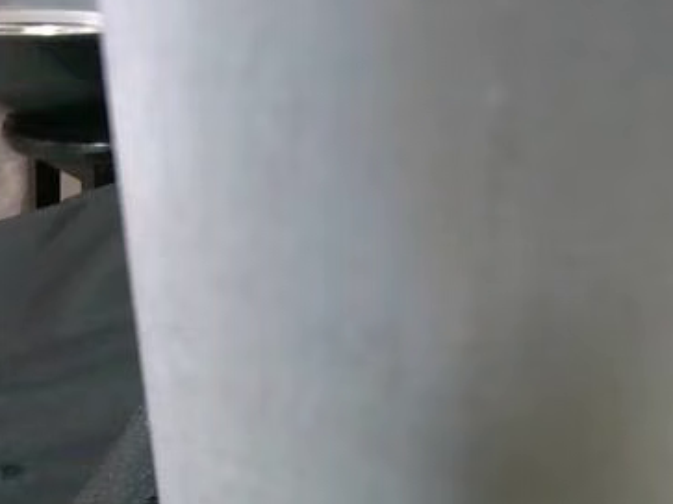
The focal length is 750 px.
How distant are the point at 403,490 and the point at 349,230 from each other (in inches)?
0.76

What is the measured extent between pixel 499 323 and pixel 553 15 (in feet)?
0.062

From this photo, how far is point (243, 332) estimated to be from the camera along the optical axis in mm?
52

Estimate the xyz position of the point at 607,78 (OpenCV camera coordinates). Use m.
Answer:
(0.016, -0.010, 0.044)

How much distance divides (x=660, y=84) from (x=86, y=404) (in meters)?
0.257

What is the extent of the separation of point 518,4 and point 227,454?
0.121 ft

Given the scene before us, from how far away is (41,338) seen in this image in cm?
31.2

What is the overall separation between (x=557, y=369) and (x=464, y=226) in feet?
0.039

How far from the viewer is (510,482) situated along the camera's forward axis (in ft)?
0.171

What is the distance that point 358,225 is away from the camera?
47 millimetres

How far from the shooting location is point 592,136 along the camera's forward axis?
4.5 centimetres

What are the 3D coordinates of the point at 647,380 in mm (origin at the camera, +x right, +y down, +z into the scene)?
(21, 9, 51)

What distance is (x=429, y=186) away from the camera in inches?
1.81

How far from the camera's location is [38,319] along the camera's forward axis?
1.073 ft

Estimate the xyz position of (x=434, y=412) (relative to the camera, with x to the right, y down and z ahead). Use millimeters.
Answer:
(7, 11, 51)

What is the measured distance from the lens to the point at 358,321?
0.161 ft

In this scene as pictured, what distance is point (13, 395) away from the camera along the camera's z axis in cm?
27.4
